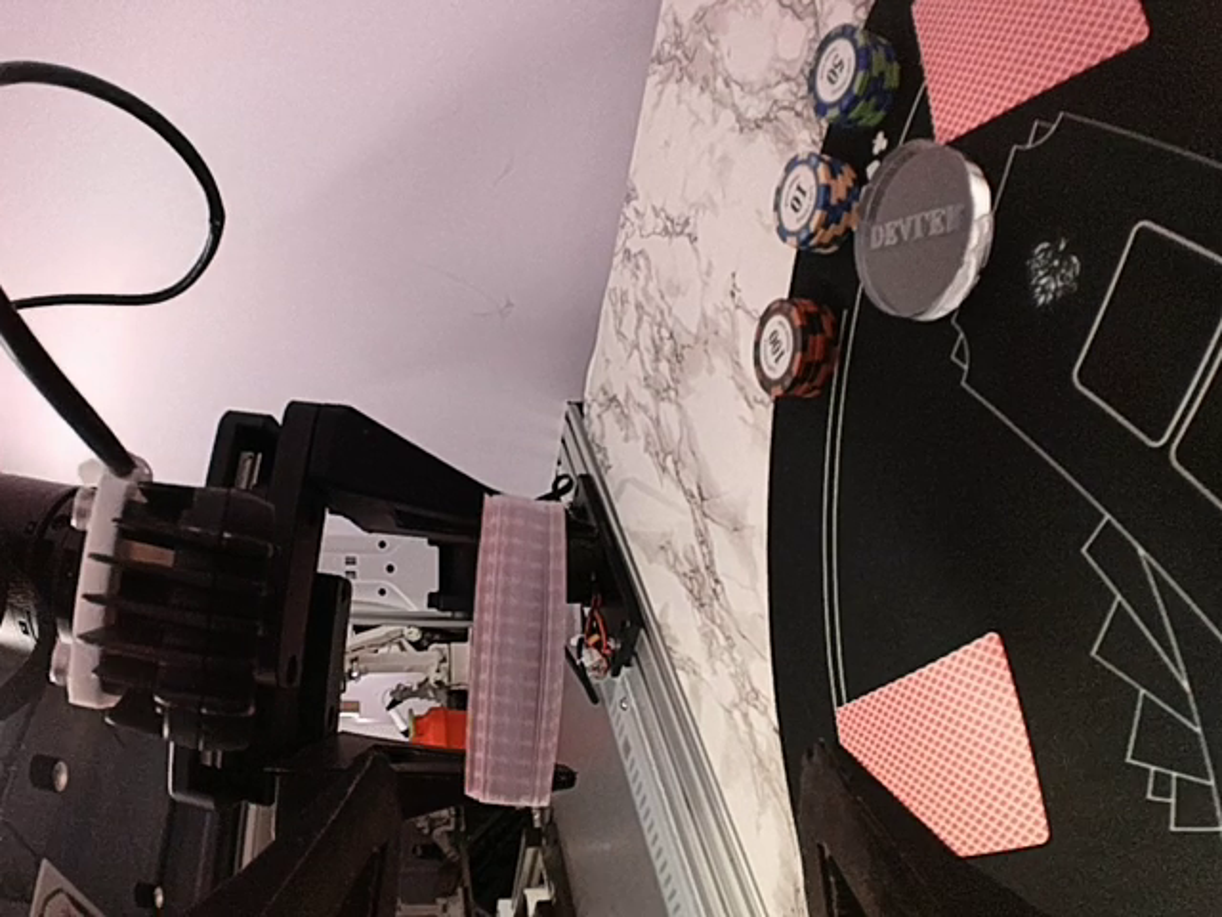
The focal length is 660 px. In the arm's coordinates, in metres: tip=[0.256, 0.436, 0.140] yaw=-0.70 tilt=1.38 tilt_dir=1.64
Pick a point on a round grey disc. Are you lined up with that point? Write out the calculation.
Round grey disc: at (927, 205)
Where the gripper would land if it went straight down: (1080, 698)
Error right in the image ≈ -0.011 m
Error up in the image ≈ 0.151 m
Image right, in the arm's axes = (cos(yaw), sin(yaw)) = (cos(-0.70), sin(-0.70)) = (0.765, -0.644)
Image up, in the arm's axes = (-sin(yaw), cos(yaw)) = (0.644, 0.765)
Move = error right × image right + error up × image up = -0.011 × (0.765, -0.644) + 0.151 × (0.644, 0.765) = (0.089, 0.123) m
Goal = tip + move = (0.256, 0.436) + (0.089, 0.123) = (0.345, 0.559) m
Distance to move = √(0.089² + 0.123²) = 0.152 m
Lined up (within 0.02 m)? 0.152 ≥ 0.02, so no
